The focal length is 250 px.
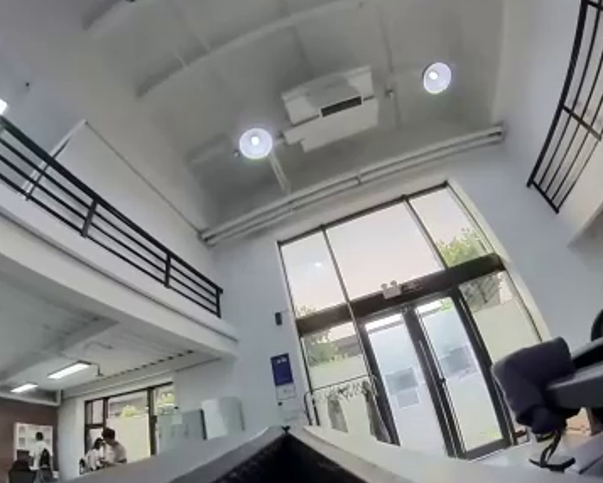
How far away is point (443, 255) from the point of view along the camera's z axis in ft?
12.465

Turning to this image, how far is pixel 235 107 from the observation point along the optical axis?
417.5cm

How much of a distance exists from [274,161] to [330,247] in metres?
1.721

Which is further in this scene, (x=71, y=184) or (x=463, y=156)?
(x=463, y=156)

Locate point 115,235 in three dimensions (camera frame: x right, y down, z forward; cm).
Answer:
(-211.7, -15.9, 256.4)

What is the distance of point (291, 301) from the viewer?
3992 mm

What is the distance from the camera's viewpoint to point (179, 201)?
413.5 centimetres

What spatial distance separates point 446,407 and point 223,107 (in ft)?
18.319

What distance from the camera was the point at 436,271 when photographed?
12.119ft

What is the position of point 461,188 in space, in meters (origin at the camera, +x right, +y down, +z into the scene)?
(2.681, -0.988, 4.065)

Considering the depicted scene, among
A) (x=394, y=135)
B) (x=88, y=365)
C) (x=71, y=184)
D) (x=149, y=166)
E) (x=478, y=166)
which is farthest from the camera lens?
(x=394, y=135)

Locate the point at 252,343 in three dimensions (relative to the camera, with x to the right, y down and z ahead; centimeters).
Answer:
(-74.5, 153.8, 360.2)

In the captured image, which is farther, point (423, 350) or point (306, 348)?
point (306, 348)

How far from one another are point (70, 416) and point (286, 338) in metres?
5.705

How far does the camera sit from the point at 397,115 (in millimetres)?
4826

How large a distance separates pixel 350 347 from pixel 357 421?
3.402ft

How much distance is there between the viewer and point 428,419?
2.586 meters

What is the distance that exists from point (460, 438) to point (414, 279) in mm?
2292

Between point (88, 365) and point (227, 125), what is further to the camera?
point (227, 125)

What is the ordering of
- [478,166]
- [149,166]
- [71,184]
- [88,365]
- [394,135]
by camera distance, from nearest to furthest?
[71,184] → [88,365] → [149,166] → [478,166] → [394,135]

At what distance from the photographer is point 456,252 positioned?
3773 mm

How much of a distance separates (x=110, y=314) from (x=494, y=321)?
4.640 meters

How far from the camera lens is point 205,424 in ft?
8.938
